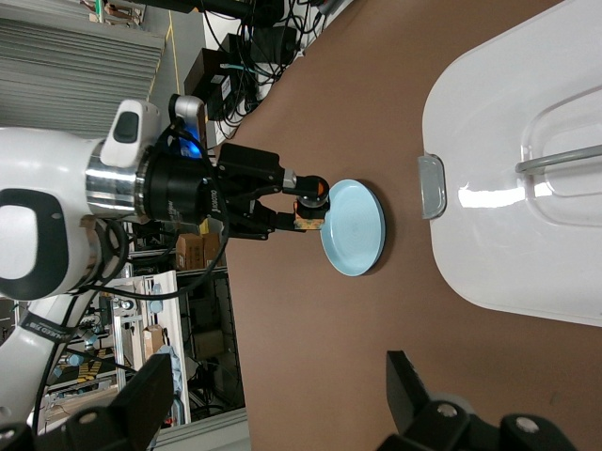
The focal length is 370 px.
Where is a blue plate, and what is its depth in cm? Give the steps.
Position in the image: (352, 232)
Endpoints: (343, 273), (364, 186)
Size in pixels = sqrt((364 - 343)^2 + (273 - 186)^2) = 89 px
Physical size ≈ 17.7 cm
Depth = focal length * physical size / size in pixels = 370 * 17.7 / 89 = 73.6 cm
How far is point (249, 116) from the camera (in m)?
1.09
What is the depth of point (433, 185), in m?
0.36
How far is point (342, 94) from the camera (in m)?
0.72
